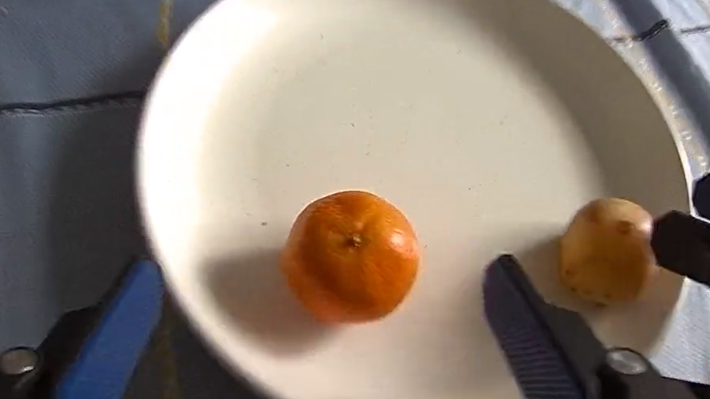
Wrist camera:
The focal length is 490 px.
### Does nudging the brown fruit near column 604, row 261 on its right side, as the camera sees it, move it farther or closer, relative to the orange near column 350, row 254?
Closer

### Which side of the orange near column 350, row 254, left or right, should a spoon go if it must sit between the orange near column 350, row 254 and the brown fruit near column 604, row 261 in the picture?
Right

